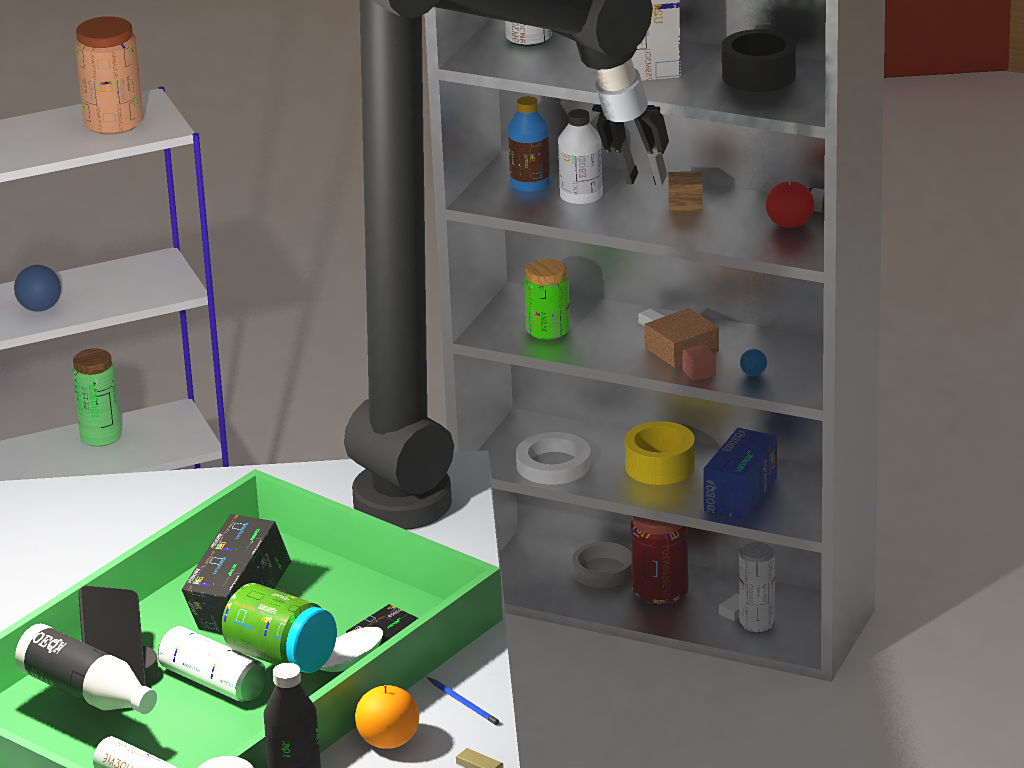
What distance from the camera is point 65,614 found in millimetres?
4295

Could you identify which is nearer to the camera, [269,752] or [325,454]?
[269,752]

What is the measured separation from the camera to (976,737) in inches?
202.44

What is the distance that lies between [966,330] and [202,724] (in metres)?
2.363

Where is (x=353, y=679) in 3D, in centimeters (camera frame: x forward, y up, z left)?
(412.8, -34.3, 18.4)

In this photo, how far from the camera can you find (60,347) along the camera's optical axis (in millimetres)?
6243

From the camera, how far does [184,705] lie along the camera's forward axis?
4.206m

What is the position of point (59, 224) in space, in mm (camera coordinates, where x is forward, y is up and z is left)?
(6651, 298, 846)

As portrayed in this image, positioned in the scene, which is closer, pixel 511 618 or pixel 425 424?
pixel 425 424

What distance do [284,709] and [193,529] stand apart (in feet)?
1.823

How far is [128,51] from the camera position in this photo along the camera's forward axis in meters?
5.069

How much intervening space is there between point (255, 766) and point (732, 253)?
1.298 meters

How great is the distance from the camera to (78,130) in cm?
513.8

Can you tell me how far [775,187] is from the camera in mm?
5040

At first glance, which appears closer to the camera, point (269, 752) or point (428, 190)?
point (269, 752)

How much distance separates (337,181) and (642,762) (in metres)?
1.957

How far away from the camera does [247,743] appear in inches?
157.94

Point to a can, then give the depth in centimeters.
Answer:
[212,664], 419.8 centimeters
